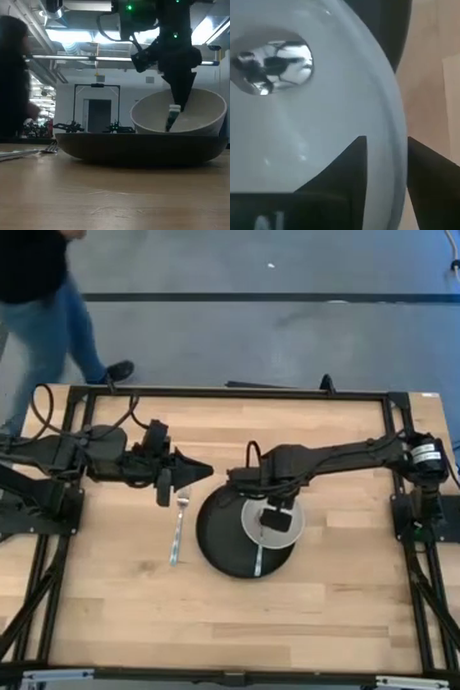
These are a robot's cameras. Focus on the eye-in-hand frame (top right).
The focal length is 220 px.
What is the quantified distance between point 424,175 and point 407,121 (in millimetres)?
132

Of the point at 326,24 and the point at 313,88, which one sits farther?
the point at 313,88

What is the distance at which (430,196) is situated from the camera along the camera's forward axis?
7.3 centimetres

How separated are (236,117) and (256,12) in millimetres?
78

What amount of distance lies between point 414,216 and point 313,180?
23.7cm

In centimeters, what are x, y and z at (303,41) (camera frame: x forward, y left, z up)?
(16.2, 3.0, 5.3)

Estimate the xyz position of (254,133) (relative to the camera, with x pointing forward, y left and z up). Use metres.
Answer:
(0.183, 0.072, -0.015)

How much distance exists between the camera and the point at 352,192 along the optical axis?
0.07 metres

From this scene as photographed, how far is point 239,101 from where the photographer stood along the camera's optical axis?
17.4 cm

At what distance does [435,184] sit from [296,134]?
0.14 m

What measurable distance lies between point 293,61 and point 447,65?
0.13 m

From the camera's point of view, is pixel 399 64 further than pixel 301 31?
Yes

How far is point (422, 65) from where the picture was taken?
187 millimetres

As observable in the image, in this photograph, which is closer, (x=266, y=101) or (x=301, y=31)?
(x=301, y=31)

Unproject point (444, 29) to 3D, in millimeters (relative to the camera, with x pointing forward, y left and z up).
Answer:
(177, -83, 71)

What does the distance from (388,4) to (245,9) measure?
0.321 ft

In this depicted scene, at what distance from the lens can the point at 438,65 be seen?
0.19m

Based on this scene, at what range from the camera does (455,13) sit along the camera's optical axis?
173 mm

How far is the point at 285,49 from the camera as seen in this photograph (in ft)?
0.53

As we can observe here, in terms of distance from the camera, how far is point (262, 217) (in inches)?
1.41

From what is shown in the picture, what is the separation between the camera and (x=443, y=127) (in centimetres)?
21.5
